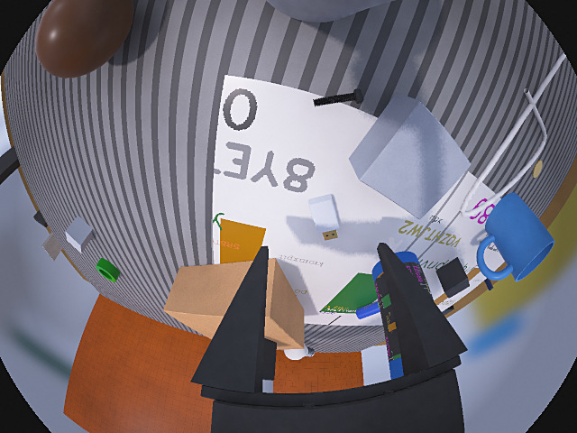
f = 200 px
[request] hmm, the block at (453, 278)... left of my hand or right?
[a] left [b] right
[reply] [b] right
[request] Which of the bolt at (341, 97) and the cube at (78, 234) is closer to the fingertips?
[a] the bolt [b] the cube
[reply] [a] the bolt
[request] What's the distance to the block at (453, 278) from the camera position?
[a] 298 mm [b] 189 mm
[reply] [b] 189 mm
